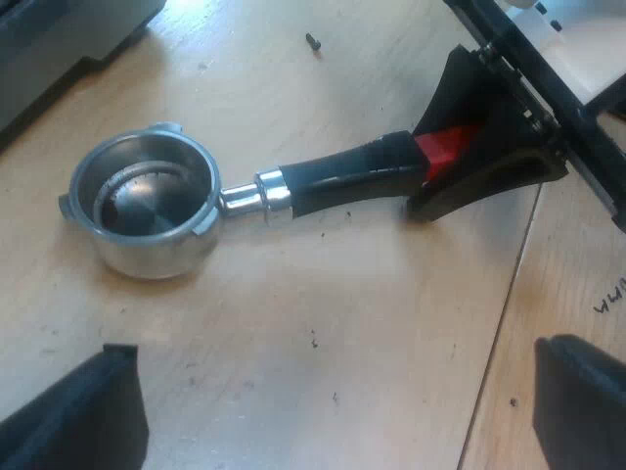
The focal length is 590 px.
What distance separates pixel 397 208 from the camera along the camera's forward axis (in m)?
0.334

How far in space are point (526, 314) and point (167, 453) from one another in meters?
0.195

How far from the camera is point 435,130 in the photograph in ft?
0.992

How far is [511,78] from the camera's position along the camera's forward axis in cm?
25.7

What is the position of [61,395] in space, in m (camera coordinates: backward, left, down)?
(-0.096, 0.042, 0.023)

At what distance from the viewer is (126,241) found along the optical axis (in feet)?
0.770

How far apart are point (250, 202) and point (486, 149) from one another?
0.108 meters

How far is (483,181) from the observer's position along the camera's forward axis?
28.2 cm

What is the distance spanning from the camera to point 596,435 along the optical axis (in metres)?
0.097

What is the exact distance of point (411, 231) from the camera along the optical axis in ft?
1.075

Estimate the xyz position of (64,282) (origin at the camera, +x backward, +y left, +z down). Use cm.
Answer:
(-26.1, 11.2, 1.4)

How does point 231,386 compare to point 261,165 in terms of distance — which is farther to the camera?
point 261,165

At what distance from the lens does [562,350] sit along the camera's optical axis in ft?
0.349

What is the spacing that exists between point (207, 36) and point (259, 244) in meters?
0.150

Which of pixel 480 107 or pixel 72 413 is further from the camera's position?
pixel 480 107

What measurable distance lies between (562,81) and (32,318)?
0.237 meters

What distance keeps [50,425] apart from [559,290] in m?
0.301

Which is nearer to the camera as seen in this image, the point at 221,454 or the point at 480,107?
the point at 221,454

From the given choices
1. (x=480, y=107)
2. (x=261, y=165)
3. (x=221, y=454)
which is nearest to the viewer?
(x=221, y=454)

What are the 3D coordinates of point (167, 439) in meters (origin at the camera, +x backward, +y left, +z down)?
(-0.238, 0.061, 0.075)

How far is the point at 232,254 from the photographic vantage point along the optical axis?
0.290m

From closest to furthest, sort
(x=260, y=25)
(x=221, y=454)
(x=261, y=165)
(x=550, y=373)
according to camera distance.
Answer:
(x=550, y=373)
(x=221, y=454)
(x=261, y=165)
(x=260, y=25)

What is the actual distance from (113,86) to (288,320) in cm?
16.3
